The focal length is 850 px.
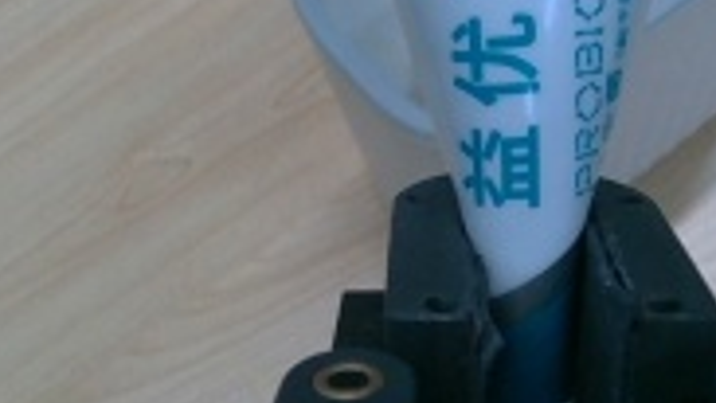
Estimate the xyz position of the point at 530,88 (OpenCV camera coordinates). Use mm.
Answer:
(16, -10, 76)

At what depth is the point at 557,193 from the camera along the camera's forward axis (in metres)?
0.08

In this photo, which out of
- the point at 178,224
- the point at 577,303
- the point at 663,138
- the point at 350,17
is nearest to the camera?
the point at 577,303

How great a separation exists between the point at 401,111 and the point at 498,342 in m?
0.11

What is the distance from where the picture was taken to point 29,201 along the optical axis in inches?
13.15

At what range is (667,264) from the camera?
8.3 cm

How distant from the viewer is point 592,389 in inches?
3.43

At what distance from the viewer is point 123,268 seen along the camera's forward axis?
0.32 meters

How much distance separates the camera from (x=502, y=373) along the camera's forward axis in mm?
94

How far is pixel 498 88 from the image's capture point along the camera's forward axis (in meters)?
0.08

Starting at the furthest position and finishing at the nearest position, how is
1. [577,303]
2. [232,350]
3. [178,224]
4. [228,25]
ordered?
[228,25] > [178,224] > [232,350] > [577,303]

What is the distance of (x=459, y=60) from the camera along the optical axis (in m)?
0.08

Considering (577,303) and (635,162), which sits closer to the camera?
(577,303)

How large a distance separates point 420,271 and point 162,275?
0.791 ft

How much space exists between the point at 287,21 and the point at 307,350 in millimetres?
137

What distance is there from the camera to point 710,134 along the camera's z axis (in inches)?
11.69

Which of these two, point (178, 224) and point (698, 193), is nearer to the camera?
point (698, 193)

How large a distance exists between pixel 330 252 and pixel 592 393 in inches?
8.68

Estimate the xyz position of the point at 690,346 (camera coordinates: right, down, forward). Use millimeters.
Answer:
(30, 13, 75)

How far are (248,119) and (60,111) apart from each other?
0.08 meters

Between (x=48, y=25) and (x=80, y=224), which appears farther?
(x=48, y=25)

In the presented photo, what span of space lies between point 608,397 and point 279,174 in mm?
247

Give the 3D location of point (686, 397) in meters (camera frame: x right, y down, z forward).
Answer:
(0.030, 0.018, 0.076)
